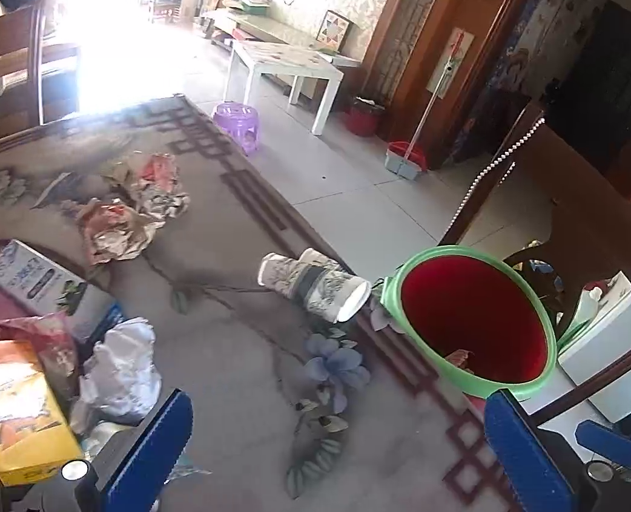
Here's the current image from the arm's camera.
Question: What's the depth of the spot at pixel (463, 327) in this frame? (Unit: m) Leave out the unit.
Answer: 0.57

Question: Could you estimate how far the spot at pixel (90, 189) is from the camera? (Unit: m) Leave out the unit.
Answer: 0.39

Question: Give me the range from the camera to the spot at pixel (390, 188). (Unit: m) Leave out the unit.
Answer: 2.04

Question: Now find how far the spot at pixel (530, 198) is from the spot at pixel (390, 188). (Unit: m) Leave out the unit.
Answer: 1.43

Question: What is the Euclidean distance between the spot at pixel (456, 423) and the spot at pixel (290, 123)? (Unit: m) Leave out the unit.
Answer: 2.26

Question: How far from the camera would you say the spot at pixel (443, 198) is? (Unit: m) Leave out the unit.
Answer: 2.14

Question: What distance is the spot at pixel (456, 423) from the camera at? (Unit: m) Leave out the unit.
Answer: 0.30

Question: What's the distance to the spot at pixel (530, 198) from the camera position? (Unit: m) Leave out the unit.
Answer: 2.63

